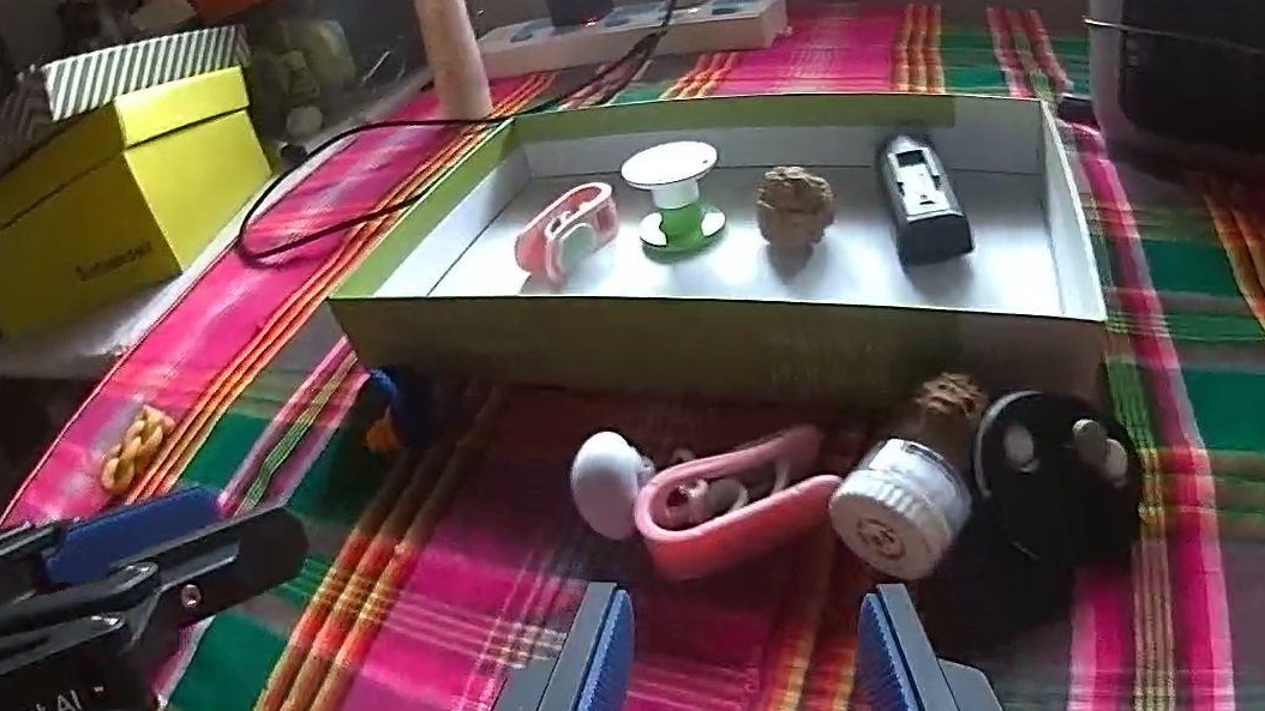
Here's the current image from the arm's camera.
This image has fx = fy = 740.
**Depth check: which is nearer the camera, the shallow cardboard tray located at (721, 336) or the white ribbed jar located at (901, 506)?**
The white ribbed jar.

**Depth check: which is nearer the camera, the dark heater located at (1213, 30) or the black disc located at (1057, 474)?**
The black disc.

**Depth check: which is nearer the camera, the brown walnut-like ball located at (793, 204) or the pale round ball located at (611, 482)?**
The pale round ball.

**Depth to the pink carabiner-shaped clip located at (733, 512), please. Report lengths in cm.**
16.3 centimetres.

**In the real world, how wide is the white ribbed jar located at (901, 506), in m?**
0.027 metres.

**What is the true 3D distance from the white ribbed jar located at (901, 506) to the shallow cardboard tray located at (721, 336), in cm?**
7.2 centimetres.

